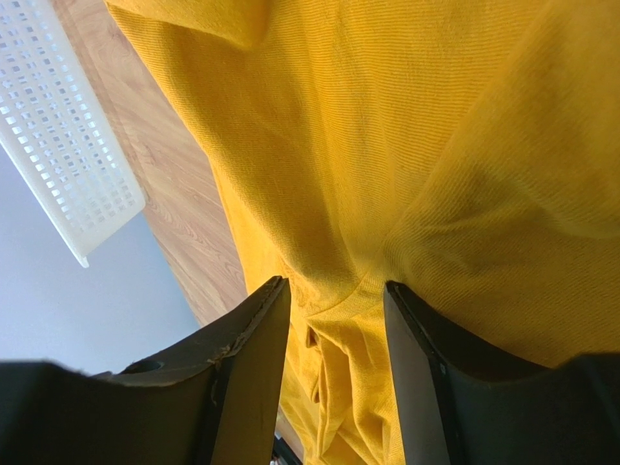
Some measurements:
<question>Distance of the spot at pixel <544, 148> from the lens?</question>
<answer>Somewhere near 7.9 centimetres.</answer>
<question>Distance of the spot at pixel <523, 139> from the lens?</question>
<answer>Somewhere near 8.1 centimetres.</answer>
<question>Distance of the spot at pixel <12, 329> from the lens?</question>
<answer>Somewhere near 74.0 centimetres.</answer>
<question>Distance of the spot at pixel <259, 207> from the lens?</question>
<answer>Somewhere near 15.8 centimetres.</answer>
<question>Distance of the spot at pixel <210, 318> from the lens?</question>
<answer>Somewhere near 66.6 centimetres.</answer>
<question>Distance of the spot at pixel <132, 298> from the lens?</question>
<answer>Somewhere near 84.6 centimetres.</answer>
